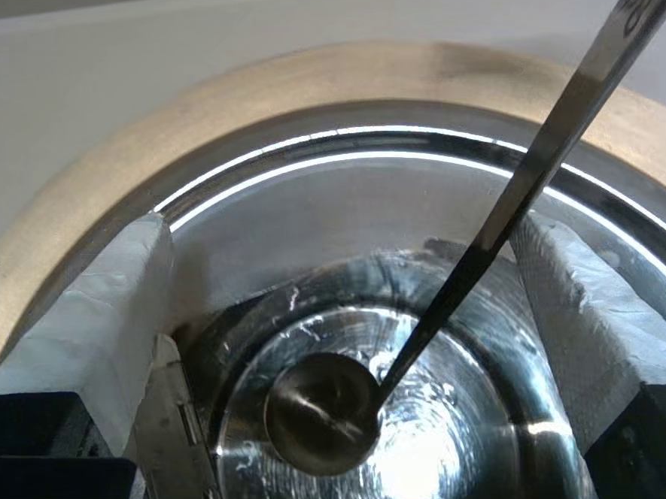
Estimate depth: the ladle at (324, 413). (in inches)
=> 5.5 in
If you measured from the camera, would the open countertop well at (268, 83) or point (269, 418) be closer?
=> point (269, 418)
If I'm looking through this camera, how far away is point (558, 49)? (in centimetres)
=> 18.8 cm
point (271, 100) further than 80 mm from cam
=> yes
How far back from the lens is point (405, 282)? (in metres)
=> 0.153 m
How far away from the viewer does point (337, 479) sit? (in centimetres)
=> 13.5 cm
